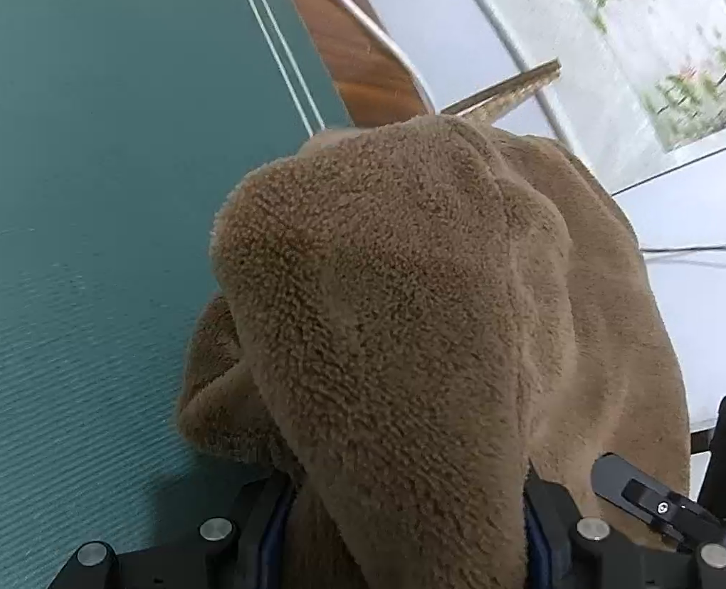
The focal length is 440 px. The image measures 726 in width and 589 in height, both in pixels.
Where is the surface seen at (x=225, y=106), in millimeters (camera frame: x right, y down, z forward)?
(-73, -99, 207)

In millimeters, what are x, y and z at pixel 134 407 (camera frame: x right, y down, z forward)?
(-83, 39, 137)

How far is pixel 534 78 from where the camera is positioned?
0.906 m

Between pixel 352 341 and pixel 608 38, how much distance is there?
114.0 centimetres

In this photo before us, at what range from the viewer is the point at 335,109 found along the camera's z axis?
0.265 m

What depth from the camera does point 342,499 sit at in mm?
73

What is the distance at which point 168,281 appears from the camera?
162 mm

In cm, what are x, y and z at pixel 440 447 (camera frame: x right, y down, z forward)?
(1.4, 2.7, 7.3)

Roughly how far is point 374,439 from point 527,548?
40 millimetres

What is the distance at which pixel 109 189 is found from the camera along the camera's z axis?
154 millimetres

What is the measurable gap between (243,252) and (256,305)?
0.011 meters

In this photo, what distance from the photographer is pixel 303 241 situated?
8.3 cm

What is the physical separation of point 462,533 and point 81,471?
12.5 cm

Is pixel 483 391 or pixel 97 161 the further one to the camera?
pixel 97 161

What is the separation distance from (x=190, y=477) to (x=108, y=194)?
0.116 meters

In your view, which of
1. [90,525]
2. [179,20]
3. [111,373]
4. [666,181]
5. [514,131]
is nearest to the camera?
[90,525]

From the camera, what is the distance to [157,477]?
0.133 m

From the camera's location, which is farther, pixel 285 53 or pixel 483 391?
pixel 285 53

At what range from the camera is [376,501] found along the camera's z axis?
7.1cm

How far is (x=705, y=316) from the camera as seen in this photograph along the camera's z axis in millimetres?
845

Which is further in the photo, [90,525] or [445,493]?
[90,525]

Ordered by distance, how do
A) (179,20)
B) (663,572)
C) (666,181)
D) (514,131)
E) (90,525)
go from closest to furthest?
(663,572) < (90,525) < (179,20) < (666,181) < (514,131)

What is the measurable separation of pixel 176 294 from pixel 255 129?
0.103 meters
